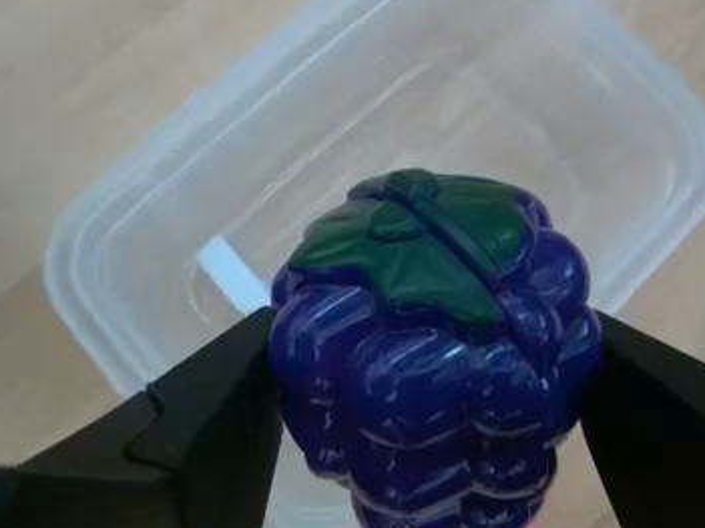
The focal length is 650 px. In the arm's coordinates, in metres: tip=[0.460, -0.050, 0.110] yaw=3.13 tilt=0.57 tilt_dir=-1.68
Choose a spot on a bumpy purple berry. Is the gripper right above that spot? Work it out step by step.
Bumpy purple berry: at (434, 374)
Where the gripper would land: (438, 343)
Offset right in the image: about -0.006 m
Offset up in the image: about -0.005 m
Image right, in the arm's axes = (cos(yaw), sin(yaw)) = (cos(3.13), sin(3.13)) = (-1.000, 0.012)
Image up, in the arm's axes = (-sin(yaw), cos(yaw)) = (-0.012, -1.000)
Move = offset right * image right + offset up * image up = -0.006 * (-1.000, 0.012) + (-0.005) * (-0.012, -1.000) = (0.006, 0.005) m
Goal = tip + move = (0.460, -0.050) + (0.006, 0.005) = (0.466, -0.045) m
Distance to move = sqrt(0.006^2 + 0.005^2) = 0.008 m
Lined up (within 0.02 m)? 0.008 < 0.02, so yes
